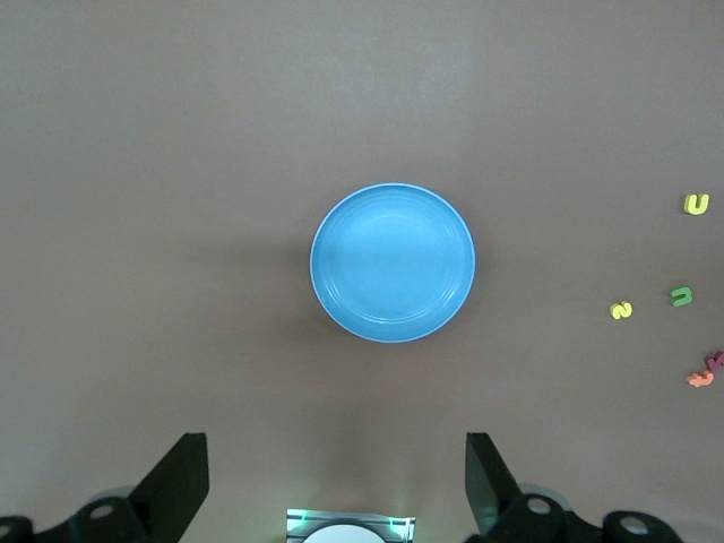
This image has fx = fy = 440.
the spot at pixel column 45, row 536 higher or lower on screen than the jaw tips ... lower
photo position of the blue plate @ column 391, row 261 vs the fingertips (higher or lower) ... higher
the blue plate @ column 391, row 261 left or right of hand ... right
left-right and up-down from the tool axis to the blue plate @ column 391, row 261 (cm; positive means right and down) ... [4, -5]
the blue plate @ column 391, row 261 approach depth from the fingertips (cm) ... 38
